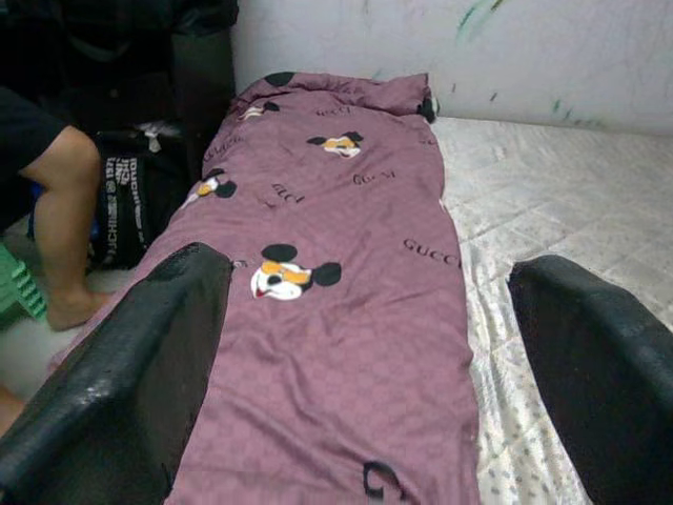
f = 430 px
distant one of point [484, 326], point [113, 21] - Point [113, 21]
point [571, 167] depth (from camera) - 40.1 in
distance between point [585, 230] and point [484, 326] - 14.2 in
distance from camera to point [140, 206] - 44.3 in
